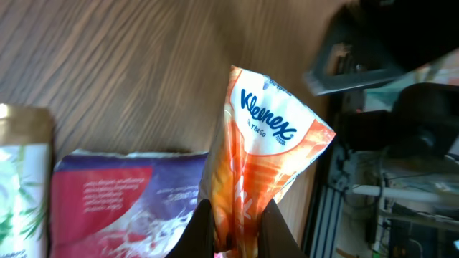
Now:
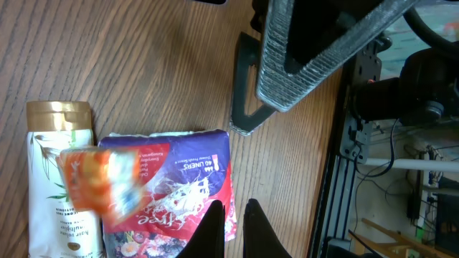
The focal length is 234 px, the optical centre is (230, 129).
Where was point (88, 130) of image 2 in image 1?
[44, 145]
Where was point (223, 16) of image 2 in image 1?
[220, 28]
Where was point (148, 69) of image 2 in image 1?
[131, 75]
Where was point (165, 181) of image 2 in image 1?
[143, 217]
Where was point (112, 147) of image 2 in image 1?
[77, 169]
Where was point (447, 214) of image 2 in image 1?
[398, 239]
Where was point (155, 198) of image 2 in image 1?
[128, 240]
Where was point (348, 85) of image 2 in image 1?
[337, 113]
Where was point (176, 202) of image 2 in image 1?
[152, 245]
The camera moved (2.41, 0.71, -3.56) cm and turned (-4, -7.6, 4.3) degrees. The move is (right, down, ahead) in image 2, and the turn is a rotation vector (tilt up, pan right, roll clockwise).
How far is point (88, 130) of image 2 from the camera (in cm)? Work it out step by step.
Same point in image 1: (44, 145)
Lens distortion: small
Corrected for the turn = (44, 145) rotated by (4, 7.6, -4.3) degrees = (92, 139)
Disparity in y = 139 − 130 = 9 px, too small to triangulate
Depth by eye ≈ 21.4 cm
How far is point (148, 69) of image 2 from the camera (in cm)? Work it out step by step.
Same point in image 1: (131, 75)
Lens distortion: small
Corrected for the turn = (131, 75) rotated by (4, 7.6, -4.3) degrees = (160, 67)
Disparity in x = 160 − 148 = 12 px
Pixels from centre = 160 − 230 = -70 px
Depth = (focal length × move right − pixels from centre × move ahead) / disparity = (234 × 2.41 − (-70) × (-3.56)) / 12 = (563.94 − 249.2) / 12 = 314.74 / 12 = 26.2 cm
